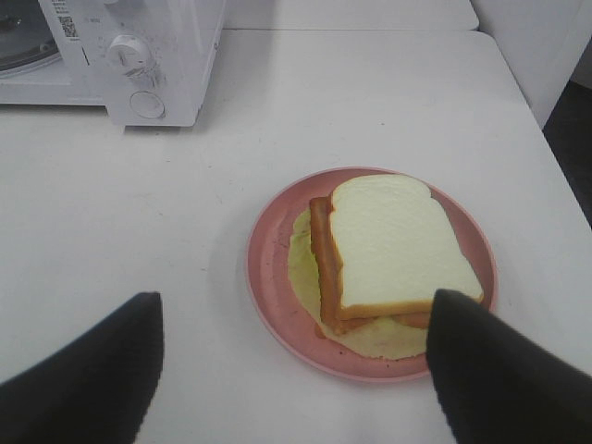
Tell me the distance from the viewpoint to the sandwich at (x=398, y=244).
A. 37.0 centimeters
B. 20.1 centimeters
A. 37.0 centimeters
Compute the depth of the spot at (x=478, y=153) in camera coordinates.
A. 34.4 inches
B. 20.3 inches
B. 20.3 inches
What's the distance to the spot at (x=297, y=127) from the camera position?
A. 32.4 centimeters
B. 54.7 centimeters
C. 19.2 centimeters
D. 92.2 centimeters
B. 54.7 centimeters
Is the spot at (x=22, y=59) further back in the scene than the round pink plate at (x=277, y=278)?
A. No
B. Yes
B. Yes
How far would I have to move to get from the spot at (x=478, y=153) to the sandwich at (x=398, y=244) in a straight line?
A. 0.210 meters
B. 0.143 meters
A. 0.210 meters
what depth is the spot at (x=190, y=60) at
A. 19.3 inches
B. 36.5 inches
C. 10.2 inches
A. 19.3 inches
